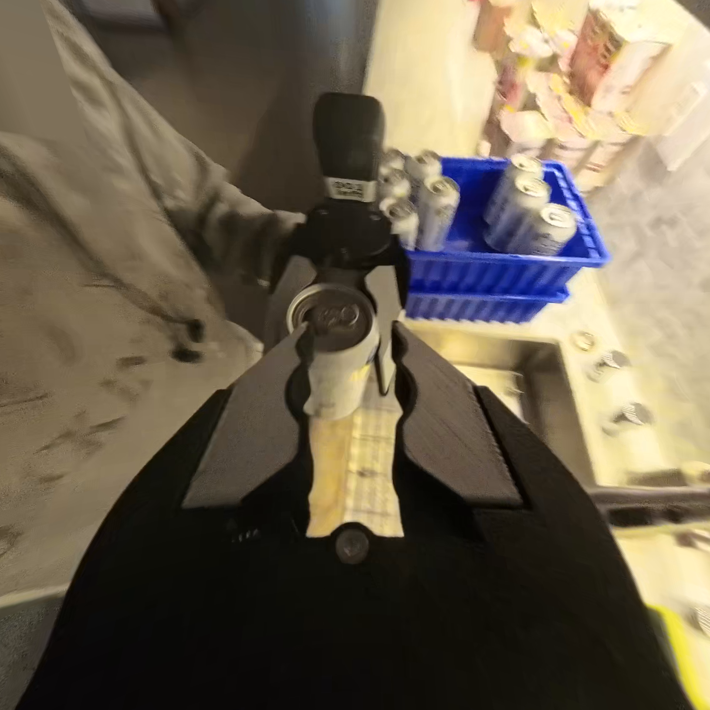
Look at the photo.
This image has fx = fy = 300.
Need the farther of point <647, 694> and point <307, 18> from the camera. Point <307, 18>, by depth.
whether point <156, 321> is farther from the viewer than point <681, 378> no
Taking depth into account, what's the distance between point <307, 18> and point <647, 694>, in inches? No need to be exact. approx 224 inches
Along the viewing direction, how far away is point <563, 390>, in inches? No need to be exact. Roughly 24 inches from the viewpoint.
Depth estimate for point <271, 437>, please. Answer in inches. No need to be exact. It's about 3 inches away.
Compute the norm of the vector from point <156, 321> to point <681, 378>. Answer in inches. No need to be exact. Around 30 inches, point to point.
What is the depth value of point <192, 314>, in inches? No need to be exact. Around 11 inches.
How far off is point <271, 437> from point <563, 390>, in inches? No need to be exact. Approximately 27 inches.
